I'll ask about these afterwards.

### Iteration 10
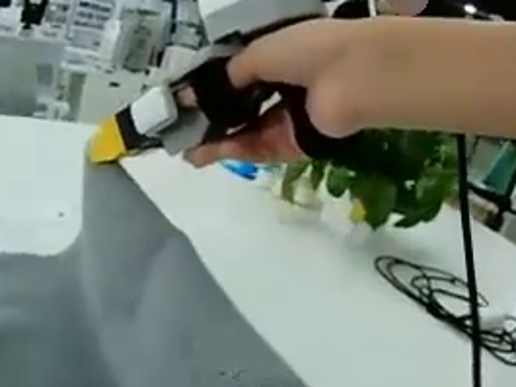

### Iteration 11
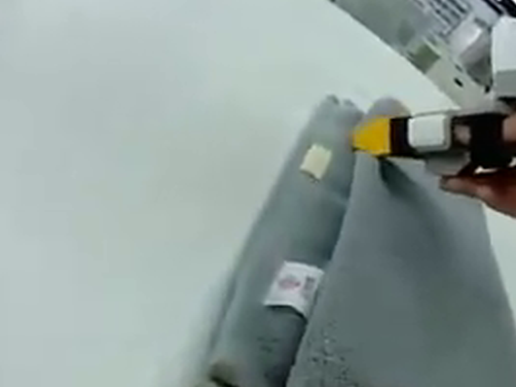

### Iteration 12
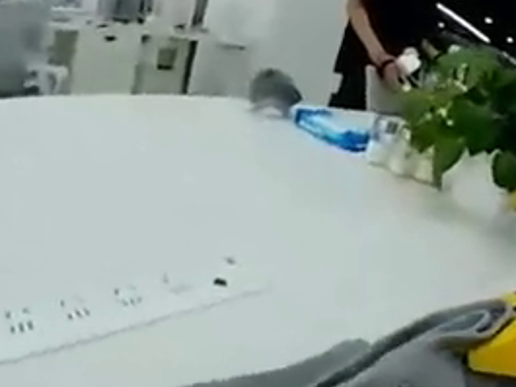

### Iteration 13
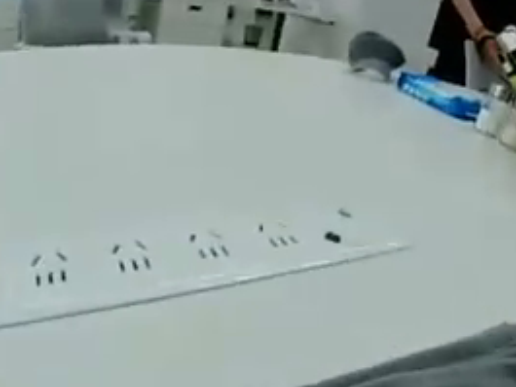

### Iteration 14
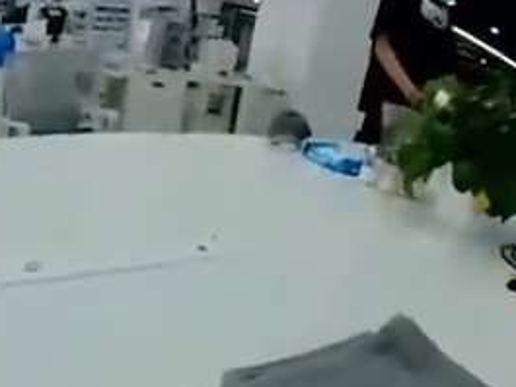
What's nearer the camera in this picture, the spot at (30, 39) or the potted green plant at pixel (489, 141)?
the potted green plant at pixel (489, 141)

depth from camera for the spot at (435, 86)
781 mm

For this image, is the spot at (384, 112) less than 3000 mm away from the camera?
yes

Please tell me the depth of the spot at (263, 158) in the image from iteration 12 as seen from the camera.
636 mm

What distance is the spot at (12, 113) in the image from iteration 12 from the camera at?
601 mm

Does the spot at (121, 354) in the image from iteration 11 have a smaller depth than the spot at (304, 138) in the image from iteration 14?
yes

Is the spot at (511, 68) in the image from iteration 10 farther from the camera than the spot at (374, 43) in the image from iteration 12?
no

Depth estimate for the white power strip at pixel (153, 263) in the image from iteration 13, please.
203 mm

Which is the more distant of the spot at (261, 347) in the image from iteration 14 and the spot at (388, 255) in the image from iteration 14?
the spot at (388, 255) in the image from iteration 14

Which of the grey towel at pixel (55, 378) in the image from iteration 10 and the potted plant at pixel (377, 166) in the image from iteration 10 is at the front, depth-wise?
the grey towel

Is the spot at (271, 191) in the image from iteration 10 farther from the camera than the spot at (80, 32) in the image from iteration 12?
no

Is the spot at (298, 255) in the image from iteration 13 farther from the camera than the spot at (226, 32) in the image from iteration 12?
no

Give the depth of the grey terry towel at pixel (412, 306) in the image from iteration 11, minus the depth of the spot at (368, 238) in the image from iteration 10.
-688 mm

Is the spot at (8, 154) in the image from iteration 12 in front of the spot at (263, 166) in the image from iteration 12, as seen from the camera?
yes

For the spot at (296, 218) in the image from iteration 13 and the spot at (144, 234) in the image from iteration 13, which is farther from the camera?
the spot at (296, 218) in the image from iteration 13

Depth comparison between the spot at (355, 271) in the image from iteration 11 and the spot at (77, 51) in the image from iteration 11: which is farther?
the spot at (77, 51) in the image from iteration 11

